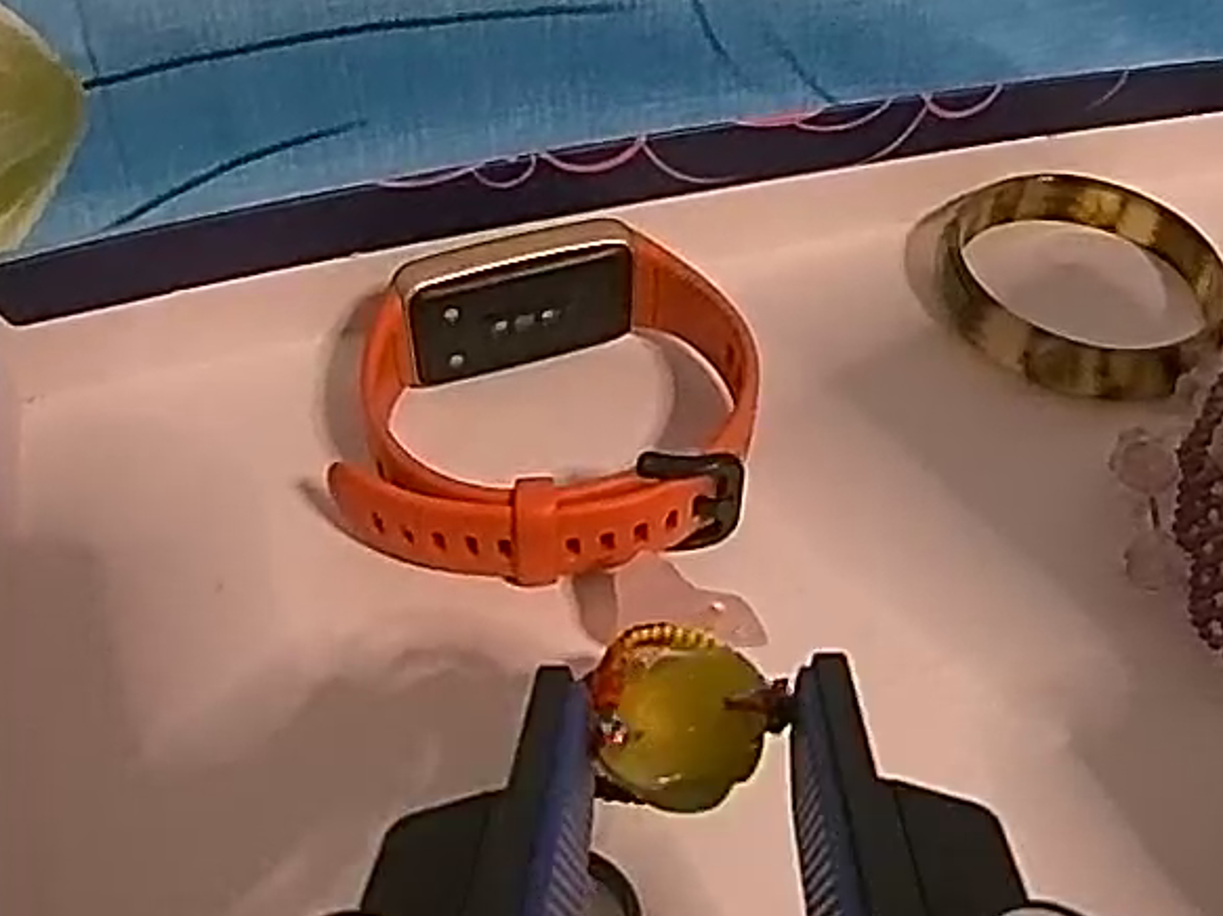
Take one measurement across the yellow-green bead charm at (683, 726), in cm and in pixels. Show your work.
Actual span ≈ 1.9 cm
Opposite edges: (683, 625), (683, 814)
Span in pixels = 814 - 625 = 189 px
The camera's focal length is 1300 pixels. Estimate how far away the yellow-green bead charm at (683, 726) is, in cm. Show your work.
Distance from the camera = focal length * actual span / span in pixels = 1300 * 1.9 / 189 = 13.1 cm
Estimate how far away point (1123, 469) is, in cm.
21.3
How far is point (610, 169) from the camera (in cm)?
24.1
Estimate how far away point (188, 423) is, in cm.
21.7
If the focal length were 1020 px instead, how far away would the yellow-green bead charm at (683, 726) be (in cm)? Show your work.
Distance from the camera = focal length * actual span / span in pixels = 1020 * 1.9 / 189 = 10.3 cm
